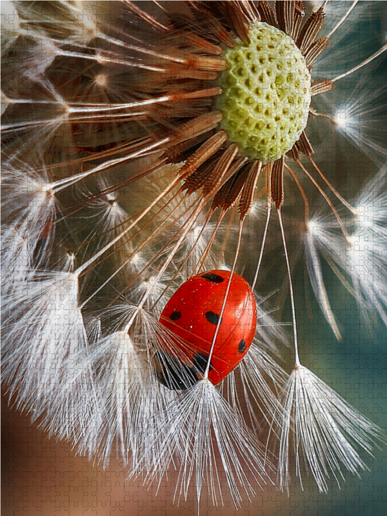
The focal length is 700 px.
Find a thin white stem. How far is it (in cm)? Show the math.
Position in the image: (291, 287)
Edge pixels: (279, 206), (298, 366)
Size in pixels = sqrt((298 - 279)^2 + (366 - 206)^2) = 161 px
True size ≈ 1.0 cm
Depth = focal length * true size / size in pixels = 700 * 1.0 / 161 = 4.3 cm
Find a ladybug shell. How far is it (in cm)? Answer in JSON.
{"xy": [205, 317], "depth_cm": 3.9}
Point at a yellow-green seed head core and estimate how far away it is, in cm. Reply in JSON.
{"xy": [264, 93], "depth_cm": 3.6}
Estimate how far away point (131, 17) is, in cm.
3.9
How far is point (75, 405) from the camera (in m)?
0.041
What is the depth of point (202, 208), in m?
0.040
